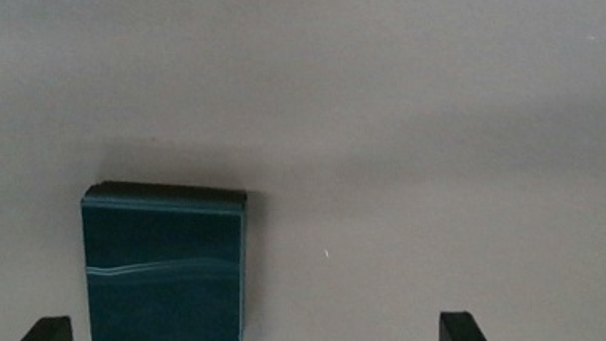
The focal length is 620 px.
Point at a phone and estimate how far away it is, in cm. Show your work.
Position in the image: (167, 274)
Opposite edges: (85, 270), (243, 274)
Apparent size = sqrt((243 - 85)^2 + (274 - 270)^2) = 158 px
Actual size ≈ 7.0 cm
Distance = focal length * actual size / apparent size = 620 * 7.0 / 158 = 27.5 cm
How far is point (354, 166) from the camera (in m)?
0.274
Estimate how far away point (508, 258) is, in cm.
28.4
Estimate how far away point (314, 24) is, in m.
0.256
